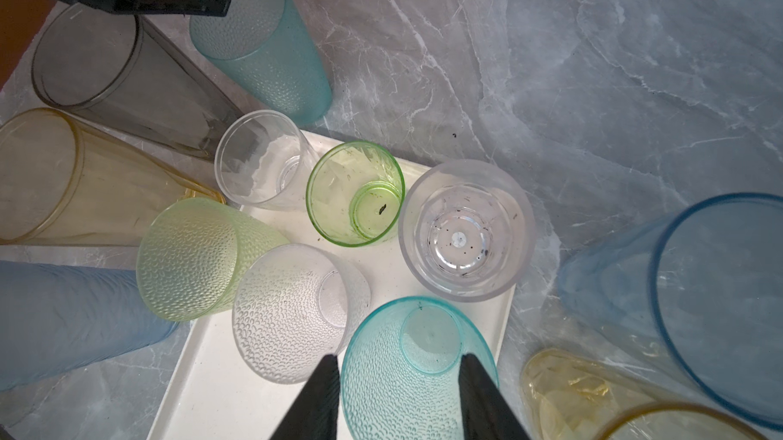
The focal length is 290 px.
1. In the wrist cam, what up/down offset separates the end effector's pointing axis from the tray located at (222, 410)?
down: 19.3 cm
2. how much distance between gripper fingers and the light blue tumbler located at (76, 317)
roughly 25.9 cm
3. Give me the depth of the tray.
roughly 26.7 cm
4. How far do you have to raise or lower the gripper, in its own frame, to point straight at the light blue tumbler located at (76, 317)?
down: 7.3 cm
